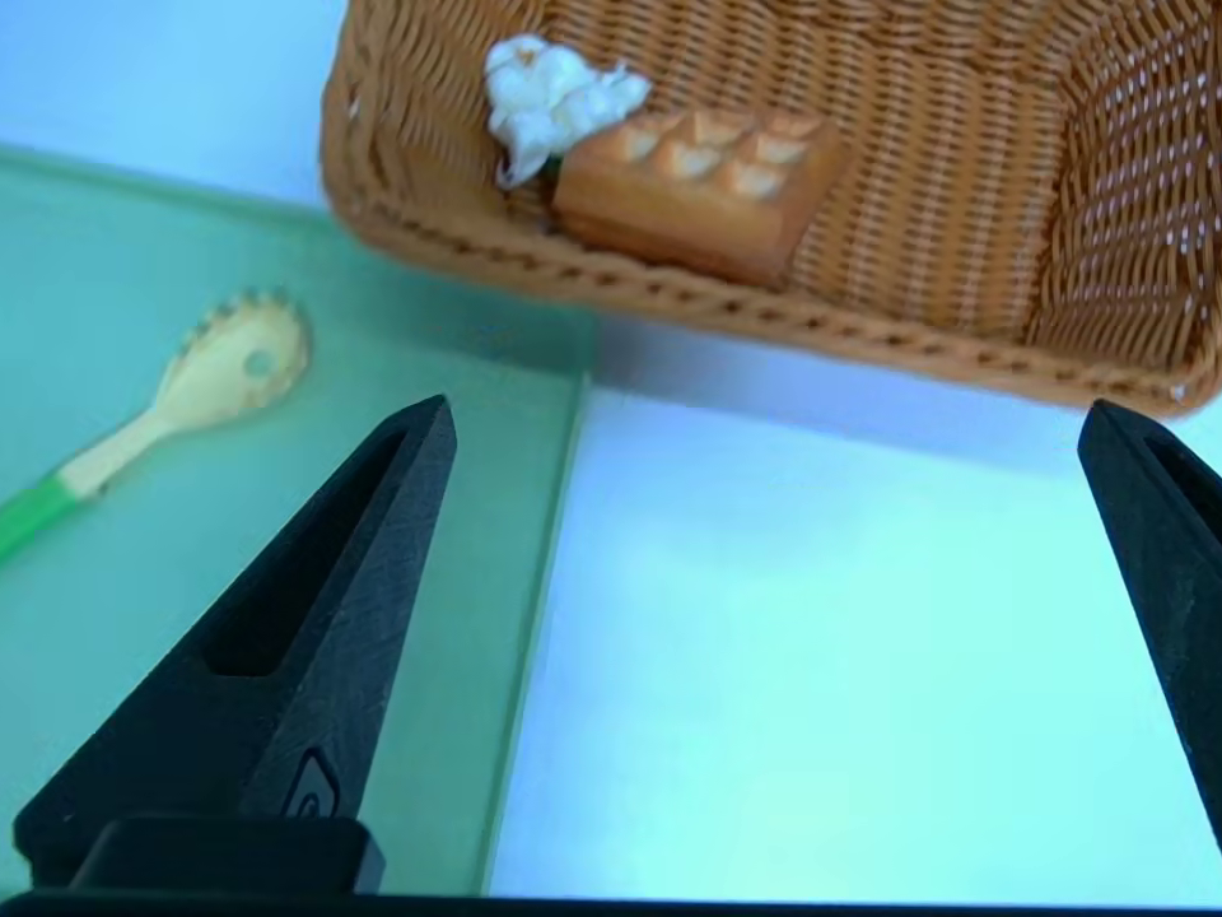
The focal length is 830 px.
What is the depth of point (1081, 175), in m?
0.338
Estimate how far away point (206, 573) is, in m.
0.305
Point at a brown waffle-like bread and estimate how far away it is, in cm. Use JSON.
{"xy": [699, 191], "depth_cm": 27.6}
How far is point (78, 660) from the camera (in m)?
0.297
